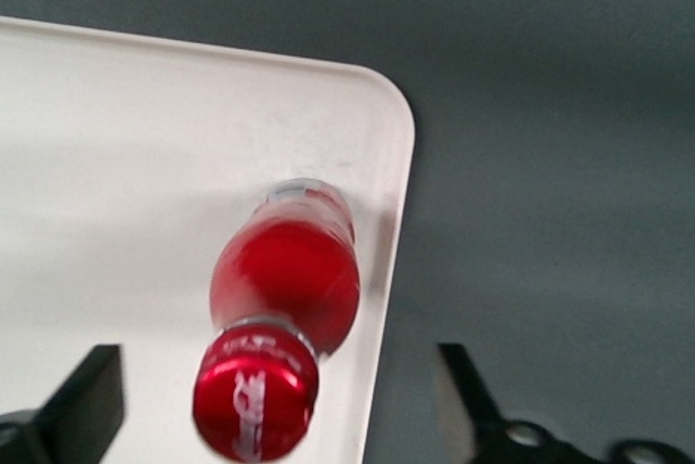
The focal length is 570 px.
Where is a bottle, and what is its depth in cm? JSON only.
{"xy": [287, 287], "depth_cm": 16.8}
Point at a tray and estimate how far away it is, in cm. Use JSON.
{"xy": [42, 185], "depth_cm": 30.8}
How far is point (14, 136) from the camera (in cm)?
30.6
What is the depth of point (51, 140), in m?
0.306
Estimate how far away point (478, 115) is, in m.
0.300
